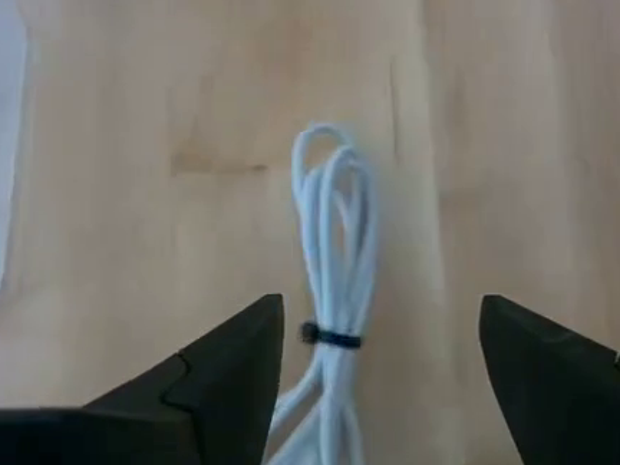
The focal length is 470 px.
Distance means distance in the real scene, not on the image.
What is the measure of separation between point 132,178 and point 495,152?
0.12 m

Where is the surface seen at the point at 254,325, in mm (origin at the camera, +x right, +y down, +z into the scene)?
(-10, 17, 87)

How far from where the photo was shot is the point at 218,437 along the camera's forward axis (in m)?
0.07

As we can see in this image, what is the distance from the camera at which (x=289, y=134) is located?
15.8 centimetres

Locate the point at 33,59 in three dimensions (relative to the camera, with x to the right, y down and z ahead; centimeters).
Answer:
(-9.7, -6.1, 16.8)

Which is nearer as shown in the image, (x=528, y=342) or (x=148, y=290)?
(x=528, y=342)

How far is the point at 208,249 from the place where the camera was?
0.516 feet

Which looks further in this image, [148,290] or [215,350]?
[148,290]

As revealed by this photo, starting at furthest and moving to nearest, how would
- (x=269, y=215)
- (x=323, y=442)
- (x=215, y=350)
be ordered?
(x=269, y=215) → (x=323, y=442) → (x=215, y=350)

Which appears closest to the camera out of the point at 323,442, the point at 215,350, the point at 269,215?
the point at 215,350

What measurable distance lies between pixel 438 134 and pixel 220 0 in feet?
0.29

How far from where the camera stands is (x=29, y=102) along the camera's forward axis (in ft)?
0.55

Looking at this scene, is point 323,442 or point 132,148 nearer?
point 323,442

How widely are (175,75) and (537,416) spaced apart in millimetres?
149

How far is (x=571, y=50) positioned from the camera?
153 mm

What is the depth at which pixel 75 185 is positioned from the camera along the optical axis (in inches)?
6.42

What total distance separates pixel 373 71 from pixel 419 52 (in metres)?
0.02

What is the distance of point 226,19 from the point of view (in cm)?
16.4

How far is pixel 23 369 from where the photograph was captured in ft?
0.52

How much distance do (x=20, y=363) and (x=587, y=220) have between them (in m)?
0.19

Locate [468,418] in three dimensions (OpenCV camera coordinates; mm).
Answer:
(51, 60, 145)

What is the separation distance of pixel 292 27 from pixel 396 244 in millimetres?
83

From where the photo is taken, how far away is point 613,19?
6.00 inches
